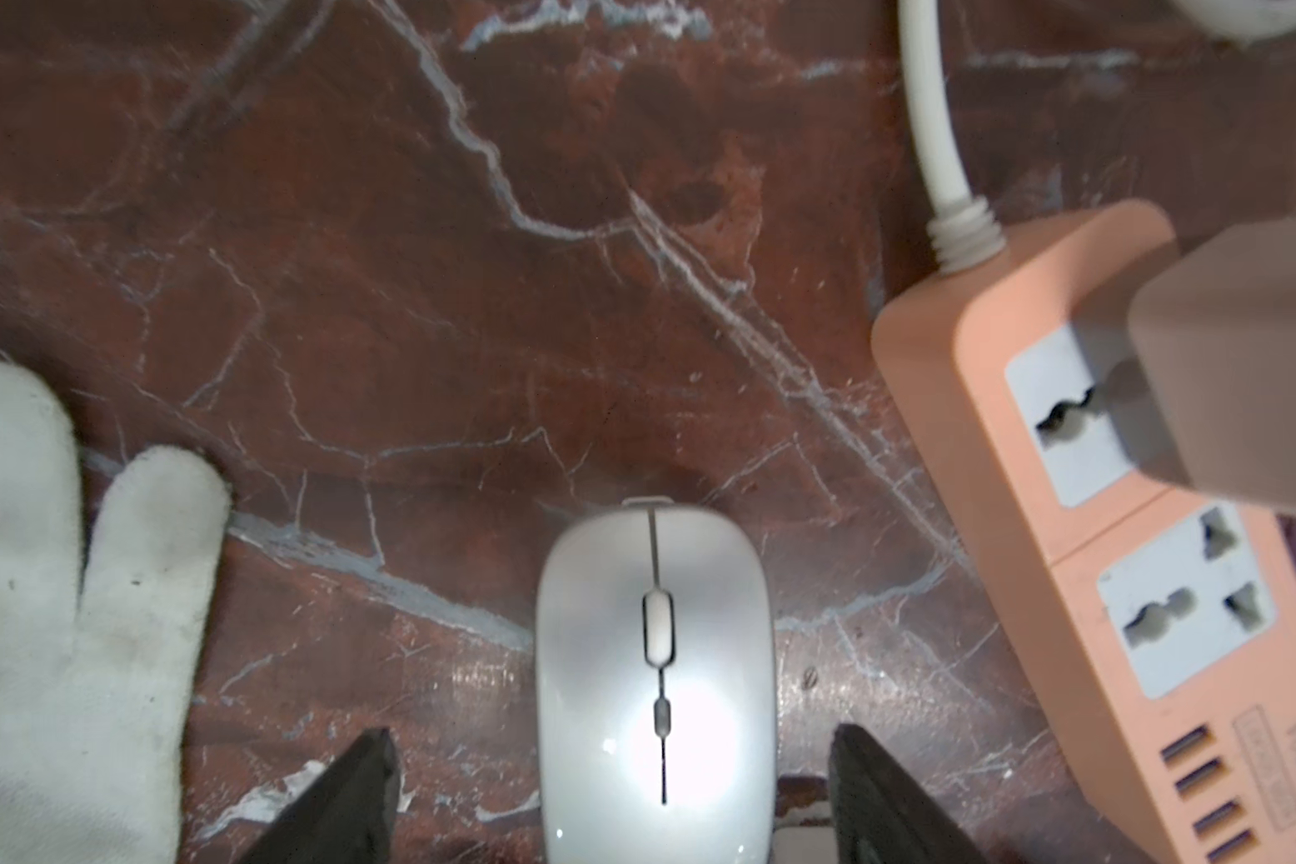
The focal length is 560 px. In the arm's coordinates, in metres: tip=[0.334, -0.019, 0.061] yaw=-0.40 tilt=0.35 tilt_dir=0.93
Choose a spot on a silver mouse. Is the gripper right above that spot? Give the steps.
Silver mouse: pixel (654, 703)
Going straight down, the gripper lands at: (601, 667)
Gap right in the image ~ 0.012 m
Gap up in the image ~ -0.008 m
Image right, in the arm's axes = (cos(yaw), sin(yaw)) = (cos(-0.40), sin(-0.40)) = (0.921, -0.389)
Image up, in the arm's axes = (-sin(yaw), cos(yaw)) = (0.389, 0.921)
Move = gap right * image right + gap up * image up = 0.012 * (0.921, -0.389) + (-0.008) * (0.389, 0.921) = (0.008, -0.012) m
Goal = tip + move = (0.334, -0.019) + (0.008, -0.012) = (0.342, -0.031) m
Distance to move = sqrt(0.008**2 + (-0.012)**2) = 0.014 m
Lined up (within 0.02 m)? 0.014 < 0.02, so yes
